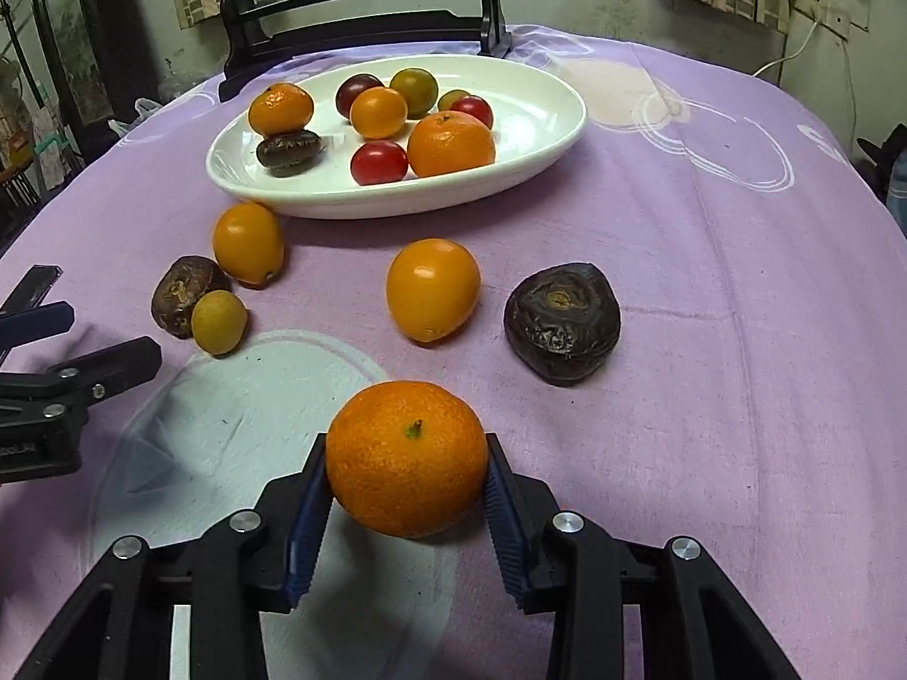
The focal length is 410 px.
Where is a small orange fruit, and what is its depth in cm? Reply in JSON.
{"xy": [404, 447], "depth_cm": 9.4}
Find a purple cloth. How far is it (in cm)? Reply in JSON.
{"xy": [681, 174], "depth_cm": 20.4}
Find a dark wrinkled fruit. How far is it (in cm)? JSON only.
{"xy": [563, 315], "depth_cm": 13.5}
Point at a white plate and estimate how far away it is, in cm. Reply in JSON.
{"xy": [540, 114], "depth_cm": 24.9}
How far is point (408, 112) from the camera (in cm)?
26.8
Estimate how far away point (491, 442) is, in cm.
11.4
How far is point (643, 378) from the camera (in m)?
0.138
